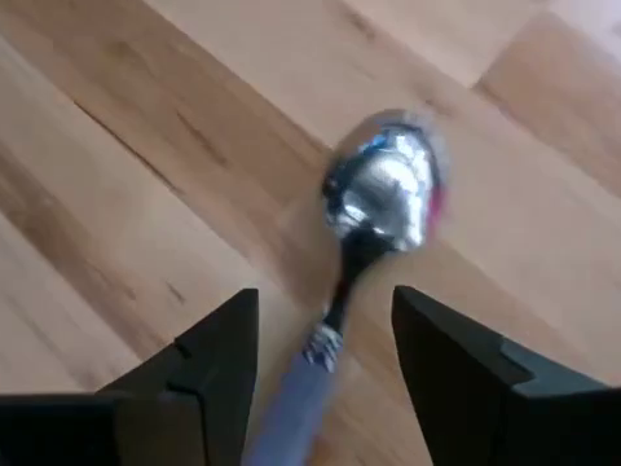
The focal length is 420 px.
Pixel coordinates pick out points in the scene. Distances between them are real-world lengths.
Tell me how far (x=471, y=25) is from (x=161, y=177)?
11.5 centimetres

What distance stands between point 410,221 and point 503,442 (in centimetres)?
7.3

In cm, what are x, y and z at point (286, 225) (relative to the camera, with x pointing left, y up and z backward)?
(0.8, 0.2, -13.3)

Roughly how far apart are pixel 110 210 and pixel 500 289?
12.5 centimetres

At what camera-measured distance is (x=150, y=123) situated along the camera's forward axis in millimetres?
141

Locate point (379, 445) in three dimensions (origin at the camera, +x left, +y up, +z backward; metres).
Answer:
(-0.020, -0.061, -0.121)

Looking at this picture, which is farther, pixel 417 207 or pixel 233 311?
pixel 417 207

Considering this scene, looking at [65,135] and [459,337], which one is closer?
[459,337]

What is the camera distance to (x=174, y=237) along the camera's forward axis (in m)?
0.134

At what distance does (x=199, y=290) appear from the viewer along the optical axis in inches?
5.14

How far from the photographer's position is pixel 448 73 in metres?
0.140

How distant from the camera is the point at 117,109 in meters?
0.142

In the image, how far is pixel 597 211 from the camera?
13.0cm

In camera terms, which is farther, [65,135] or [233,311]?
[65,135]

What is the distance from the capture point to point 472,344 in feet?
0.242

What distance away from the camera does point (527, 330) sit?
0.125 metres

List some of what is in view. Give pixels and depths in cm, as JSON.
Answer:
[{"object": "purple-handled spoon", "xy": [366, 246], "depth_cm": 12.7}]

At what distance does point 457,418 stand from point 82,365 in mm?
112
